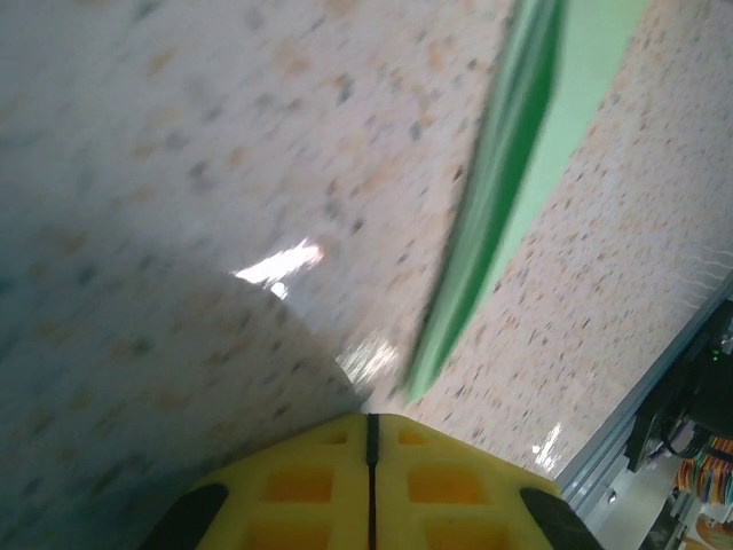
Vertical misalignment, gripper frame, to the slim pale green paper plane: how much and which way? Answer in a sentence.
It's 74 mm up.
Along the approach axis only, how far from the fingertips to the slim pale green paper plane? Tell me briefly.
43 mm more.
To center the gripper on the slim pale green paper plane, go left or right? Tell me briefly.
My answer: right.
